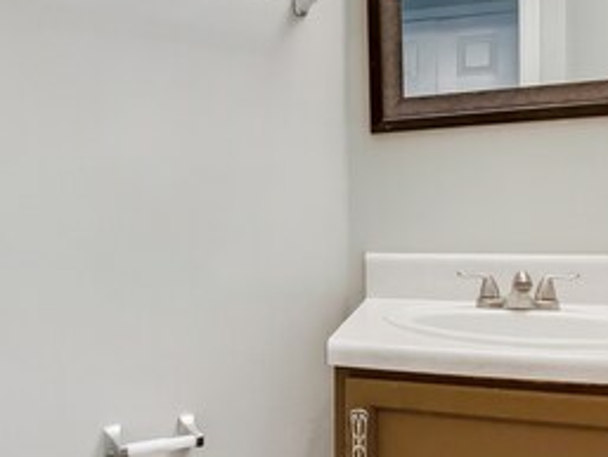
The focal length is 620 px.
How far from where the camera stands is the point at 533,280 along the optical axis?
136cm

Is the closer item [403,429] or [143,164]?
[403,429]

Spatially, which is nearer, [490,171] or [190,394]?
[190,394]

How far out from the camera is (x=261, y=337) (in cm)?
130

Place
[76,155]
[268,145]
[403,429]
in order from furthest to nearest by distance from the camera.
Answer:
1. [268,145]
2. [76,155]
3. [403,429]

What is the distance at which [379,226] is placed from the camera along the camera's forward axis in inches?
58.6

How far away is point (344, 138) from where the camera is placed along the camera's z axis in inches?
58.6

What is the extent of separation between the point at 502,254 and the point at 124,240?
0.82 metres

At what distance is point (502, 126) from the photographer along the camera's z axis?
145 cm

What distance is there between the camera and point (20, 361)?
39.6 inches

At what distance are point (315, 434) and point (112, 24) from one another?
947mm

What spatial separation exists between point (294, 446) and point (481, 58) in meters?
0.94

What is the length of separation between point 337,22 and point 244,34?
27 cm

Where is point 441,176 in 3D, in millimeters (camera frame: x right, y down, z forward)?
(297, -110, 1470)

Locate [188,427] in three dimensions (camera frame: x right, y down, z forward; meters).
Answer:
(-0.24, 0.40, 1.17)

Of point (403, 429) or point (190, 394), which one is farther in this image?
point (190, 394)

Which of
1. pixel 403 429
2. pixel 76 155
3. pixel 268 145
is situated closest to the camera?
pixel 403 429

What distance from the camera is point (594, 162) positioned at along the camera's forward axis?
141cm

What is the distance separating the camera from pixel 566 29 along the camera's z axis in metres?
1.41

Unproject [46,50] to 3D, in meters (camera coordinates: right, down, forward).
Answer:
(-0.46, -0.31, 1.06)

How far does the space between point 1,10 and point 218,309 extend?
0.67m

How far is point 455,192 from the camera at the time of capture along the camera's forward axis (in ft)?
4.80

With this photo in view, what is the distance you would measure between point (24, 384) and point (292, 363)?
1.86ft
